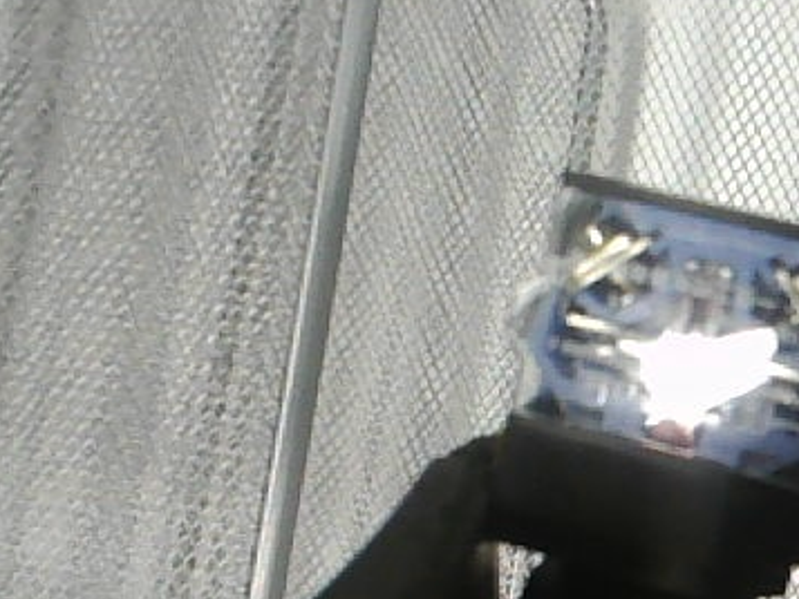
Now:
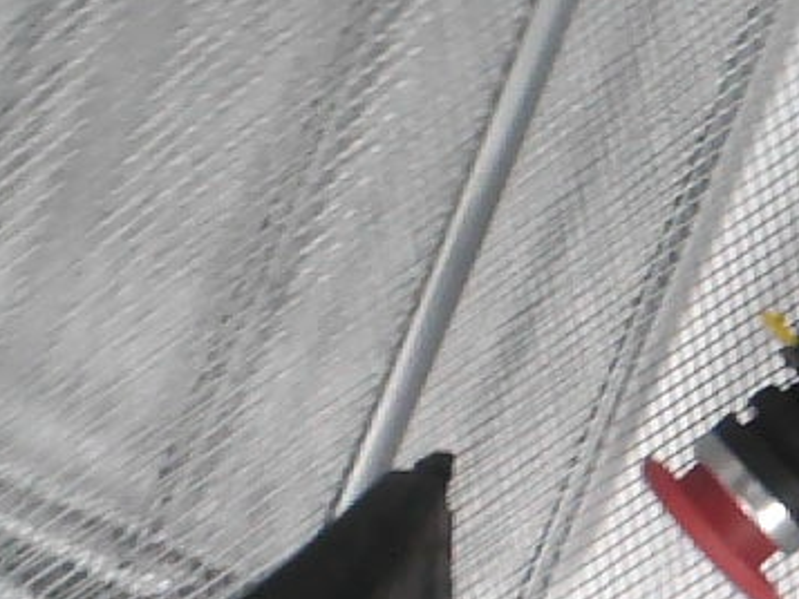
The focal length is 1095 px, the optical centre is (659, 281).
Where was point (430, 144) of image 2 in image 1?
[338, 303]
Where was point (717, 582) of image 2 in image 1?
out of view
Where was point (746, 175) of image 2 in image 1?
hidden
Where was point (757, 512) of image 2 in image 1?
hidden
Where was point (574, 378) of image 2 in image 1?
hidden
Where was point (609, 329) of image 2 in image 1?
hidden
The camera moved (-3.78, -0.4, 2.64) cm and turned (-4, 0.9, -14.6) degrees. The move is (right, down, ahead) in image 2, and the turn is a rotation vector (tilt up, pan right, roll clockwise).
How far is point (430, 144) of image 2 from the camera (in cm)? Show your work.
Match in image 1: (338, 303)
Lens distortion: small
With the camera's turn undone = (338, 303) rotated by (4, -0.9, 14.6) degrees = (333, 143)
Parallax in x = 333 − 430 = -97 px
Pixels from centre = 333 − 659 = -326 px
Depth = (focal length × move right − pixels from centre × move ahead) / parallax = (1095 × (-3.78) − (-326) × 2.64) / (-97) = (-4139.1 − (-860.64)) / (-97) = -3278.46 / (-97) = 33.8 cm
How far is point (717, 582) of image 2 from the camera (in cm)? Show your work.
Match in image 1: out of view, so can't triangulate
Depth by eye ≈ 33.7 cm
